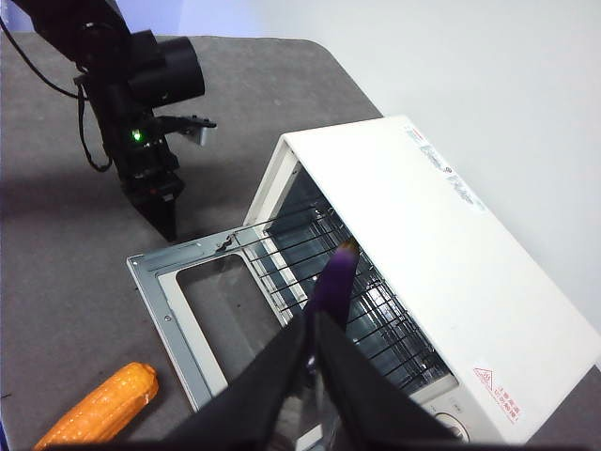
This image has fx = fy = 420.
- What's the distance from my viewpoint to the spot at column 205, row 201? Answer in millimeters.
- 620 millimeters
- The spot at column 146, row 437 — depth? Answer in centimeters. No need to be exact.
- 42 centimeters
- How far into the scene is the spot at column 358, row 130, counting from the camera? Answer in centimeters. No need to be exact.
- 50 centimeters
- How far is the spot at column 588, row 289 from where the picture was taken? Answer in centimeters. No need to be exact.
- 69 centimeters
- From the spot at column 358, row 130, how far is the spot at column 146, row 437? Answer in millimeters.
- 397 millimeters
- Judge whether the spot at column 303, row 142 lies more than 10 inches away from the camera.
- yes
